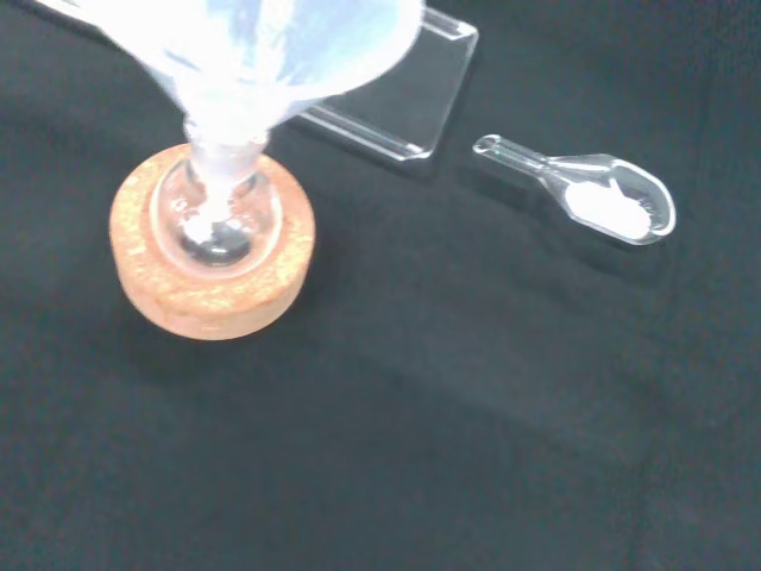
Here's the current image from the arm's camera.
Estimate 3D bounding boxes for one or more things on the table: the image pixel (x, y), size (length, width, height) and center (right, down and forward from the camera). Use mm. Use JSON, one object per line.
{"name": "glass weighing funnel", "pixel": [612, 196], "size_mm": [107, 30, 22], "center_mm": [98, -50, 366]}

